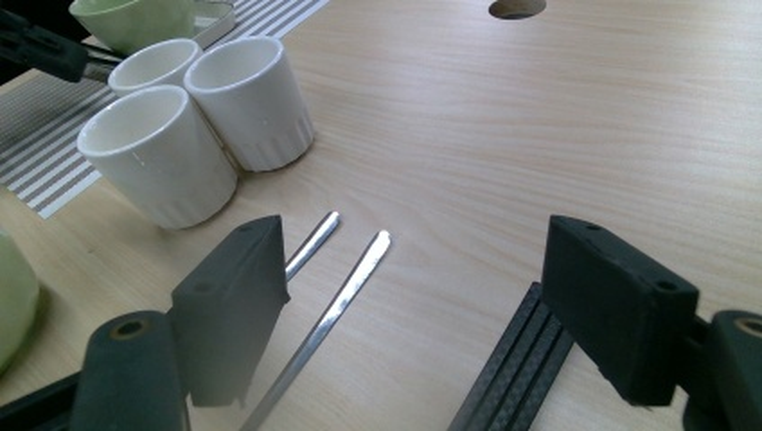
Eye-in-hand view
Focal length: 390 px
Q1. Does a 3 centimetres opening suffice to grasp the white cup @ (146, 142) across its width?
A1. no

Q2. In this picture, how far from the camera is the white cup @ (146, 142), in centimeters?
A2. 19.8 centimetres

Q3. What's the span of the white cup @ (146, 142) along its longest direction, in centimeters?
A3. 8.6 centimetres

